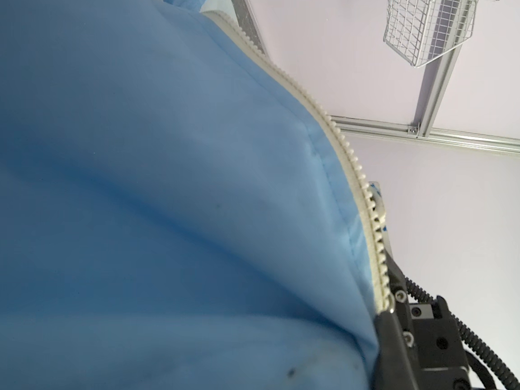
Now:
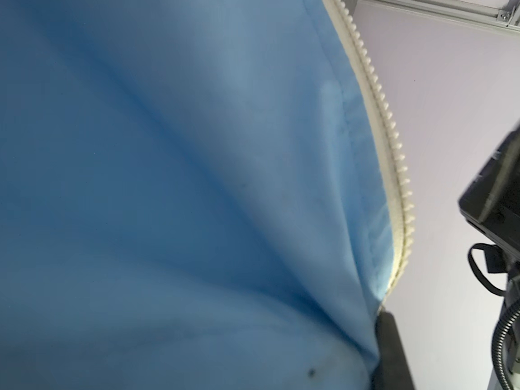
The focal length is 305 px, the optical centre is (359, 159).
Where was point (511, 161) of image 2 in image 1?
moved
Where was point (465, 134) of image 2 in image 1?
[398, 234]
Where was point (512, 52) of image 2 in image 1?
[425, 158]
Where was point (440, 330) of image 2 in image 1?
out of view
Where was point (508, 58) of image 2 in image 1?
[422, 163]
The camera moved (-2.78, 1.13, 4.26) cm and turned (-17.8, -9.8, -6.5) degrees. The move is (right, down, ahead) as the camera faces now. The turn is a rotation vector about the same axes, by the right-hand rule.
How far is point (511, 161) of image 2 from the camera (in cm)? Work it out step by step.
Match in image 1: it moved, so can't triangulate
Depth ≈ 17.3 cm
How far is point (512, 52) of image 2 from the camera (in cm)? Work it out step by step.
Match in image 1: (425, 158)
Lens distortion: small, but non-square pixels can throw off triangulation
Depth ≈ 74.6 cm
